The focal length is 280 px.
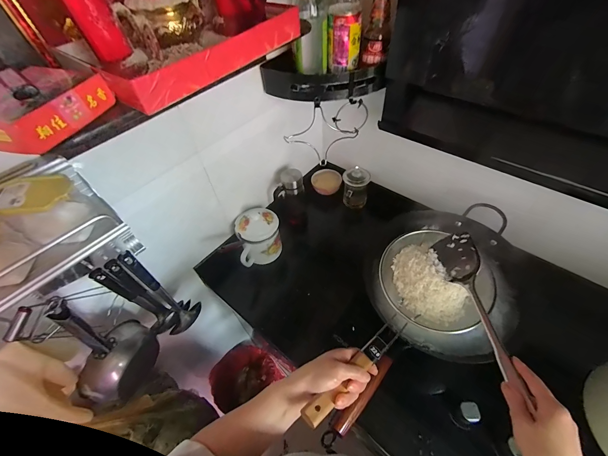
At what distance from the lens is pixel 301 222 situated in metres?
1.022

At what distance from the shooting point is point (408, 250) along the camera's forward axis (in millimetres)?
625

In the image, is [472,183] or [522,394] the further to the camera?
[472,183]

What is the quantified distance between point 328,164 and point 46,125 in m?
0.841

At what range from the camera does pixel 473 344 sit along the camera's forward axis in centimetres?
57.8

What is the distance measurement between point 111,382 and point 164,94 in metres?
0.543

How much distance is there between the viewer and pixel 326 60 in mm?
615

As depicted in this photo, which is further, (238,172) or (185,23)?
(238,172)

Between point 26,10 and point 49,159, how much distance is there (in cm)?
18.9

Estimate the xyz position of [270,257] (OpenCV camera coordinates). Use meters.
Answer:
(-0.103, 0.090, 0.868)

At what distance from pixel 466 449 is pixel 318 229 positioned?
74.5cm

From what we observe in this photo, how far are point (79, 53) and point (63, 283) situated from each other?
402mm

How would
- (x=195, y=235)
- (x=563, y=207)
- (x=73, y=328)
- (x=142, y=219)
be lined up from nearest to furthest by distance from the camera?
(x=73, y=328)
(x=142, y=219)
(x=195, y=235)
(x=563, y=207)

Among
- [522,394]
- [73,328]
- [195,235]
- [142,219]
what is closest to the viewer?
[522,394]

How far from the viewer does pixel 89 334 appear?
49.5 cm

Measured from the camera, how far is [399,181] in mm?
1029

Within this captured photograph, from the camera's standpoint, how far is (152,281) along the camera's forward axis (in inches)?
21.18

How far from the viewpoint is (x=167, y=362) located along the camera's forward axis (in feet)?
3.408

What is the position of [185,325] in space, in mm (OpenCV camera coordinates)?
(-275, 225, 656)

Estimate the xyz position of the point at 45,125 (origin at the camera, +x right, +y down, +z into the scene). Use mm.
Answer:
(-269, -107, 294)

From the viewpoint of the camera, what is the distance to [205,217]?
30.14 inches

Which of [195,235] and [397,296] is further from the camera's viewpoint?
[195,235]

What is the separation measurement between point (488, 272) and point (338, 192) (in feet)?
1.987
